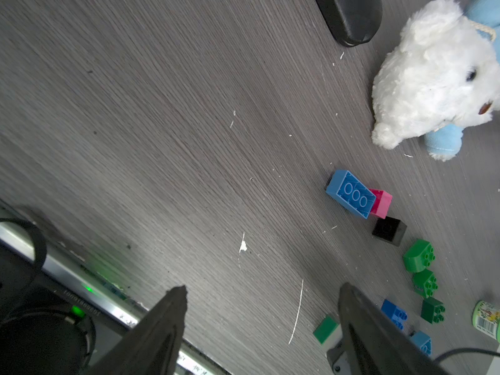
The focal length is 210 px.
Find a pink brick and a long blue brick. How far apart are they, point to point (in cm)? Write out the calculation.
Pink brick: pixel (382, 203), depth ≈ 26.9 cm
Long blue brick: pixel (350, 194), depth ≈ 25.9 cm
Gap across the image ≈ 4.6 cm
Depth gap = 26.9 - 25.9 = 1.0 cm
Distance = sqrt(gap across the image^2 + depth gap^2) = sqrt(4.6^2 + 1.0^2) = 4.7 cm
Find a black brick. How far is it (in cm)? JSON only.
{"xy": [388, 230], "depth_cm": 30.0}
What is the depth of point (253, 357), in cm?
24.5
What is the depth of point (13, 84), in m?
0.144
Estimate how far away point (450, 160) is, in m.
0.386
